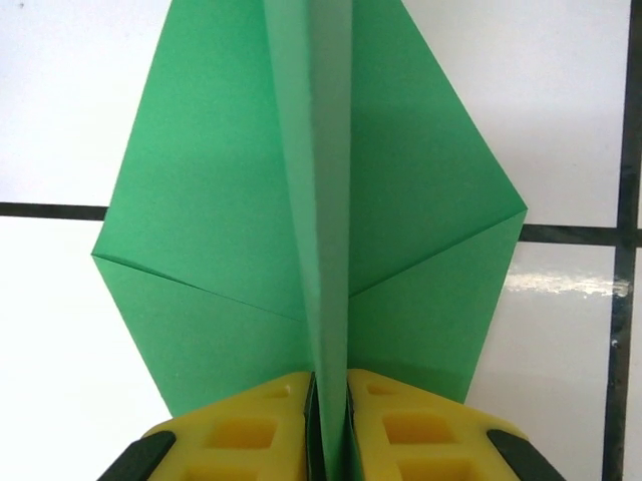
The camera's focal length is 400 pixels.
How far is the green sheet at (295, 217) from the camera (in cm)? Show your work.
Actual size: about 9.5 cm
Edge pixels: (122, 164), (502, 282)
Apparent size = sqrt((502 - 122)^2 + (282 - 164)^2) = 398 px
Depth = focal length * actual size / apparent size = 400 * 9.5 / 398 = 9.5 cm
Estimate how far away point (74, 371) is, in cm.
10.9
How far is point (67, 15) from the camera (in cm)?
10.8
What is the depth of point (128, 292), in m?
0.100
